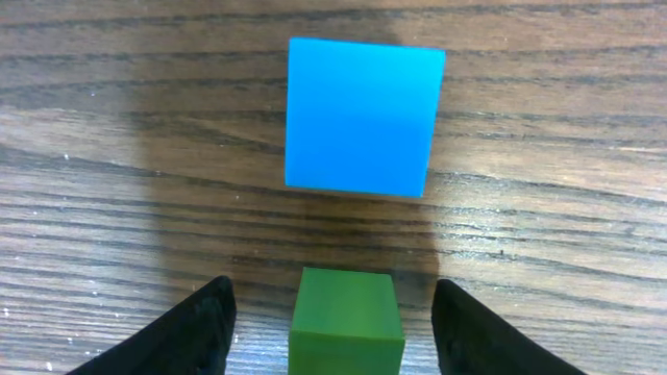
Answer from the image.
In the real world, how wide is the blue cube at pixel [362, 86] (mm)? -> Edge to edge, the blue cube at pixel [362, 86] spans 25 millimeters.
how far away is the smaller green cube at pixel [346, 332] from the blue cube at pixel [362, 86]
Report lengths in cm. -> The direct distance between the blue cube at pixel [362, 86] and the smaller green cube at pixel [346, 332] works out to 5 centimeters.
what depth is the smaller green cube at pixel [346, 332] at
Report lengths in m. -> The z-distance from the camera to the smaller green cube at pixel [346, 332] is 0.08 meters.
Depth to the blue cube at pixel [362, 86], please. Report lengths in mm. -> The blue cube at pixel [362, 86] has a depth from the camera of 57 millimeters.
